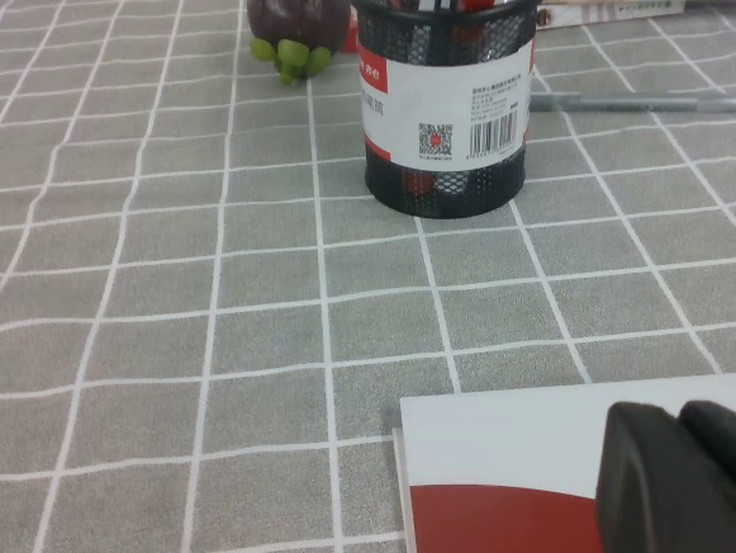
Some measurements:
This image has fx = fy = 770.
The holder at pixel (445, 110) and the pen at pixel (649, 105): which of them is farther from the lens?
Probably the pen.
What's the range from the camera to pixel (107, 192) (millimetres)?
That's 412 millimetres.
how far away is pixel (189, 284) from the pen at pixel (649, 105)
Give it in millimetres.
278 millimetres
If you measured straight from the holder at pixel (445, 110) to pixel (81, 491) with a ruler, what would you get (millimetres)?
Just about 212 millimetres.
